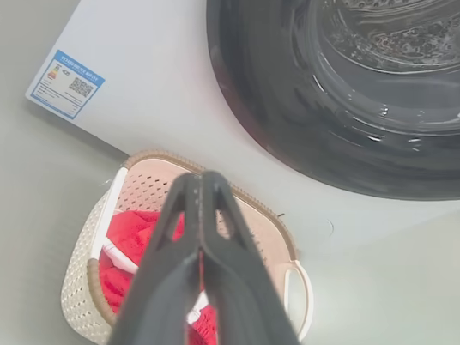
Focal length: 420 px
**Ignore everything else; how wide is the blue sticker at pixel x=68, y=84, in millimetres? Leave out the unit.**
67

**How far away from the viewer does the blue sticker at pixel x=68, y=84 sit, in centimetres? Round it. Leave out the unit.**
57

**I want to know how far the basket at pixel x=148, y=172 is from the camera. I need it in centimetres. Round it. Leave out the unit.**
57

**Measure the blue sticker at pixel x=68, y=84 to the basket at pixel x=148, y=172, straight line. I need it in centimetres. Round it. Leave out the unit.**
16

